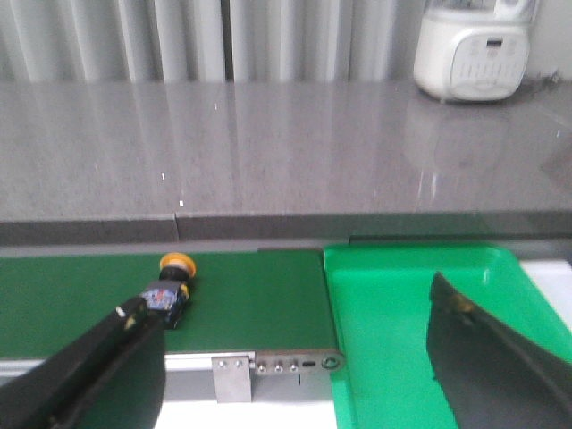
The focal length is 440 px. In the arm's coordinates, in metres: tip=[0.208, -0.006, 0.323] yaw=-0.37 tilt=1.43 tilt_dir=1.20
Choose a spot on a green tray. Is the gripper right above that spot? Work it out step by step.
Green tray: pixel (402, 323)
Where the gripper would land: below the picture
Error right in the picture: about 0.128 m
Error up in the picture: about 0.310 m
Picture right, in the arm's axes = (cos(yaw), sin(yaw)) = (cos(-0.37), sin(-0.37)) = (0.932, -0.362)
Picture up, in the arm's axes = (-sin(yaw), cos(yaw)) = (0.362, 0.932)
Move = error right * picture right + error up * picture up = 0.128 * (0.932, -0.362) + 0.310 * (0.362, 0.932) = (0.232, 0.243) m
Goal = tip + move = (0.208, -0.006) + (0.232, 0.243) = (0.440, 0.237) m
Length of the move = sqrt(0.232^2 + 0.243^2) = 0.336 m
Lined up (within 0.02 m)? 0.336 >= 0.02, so no
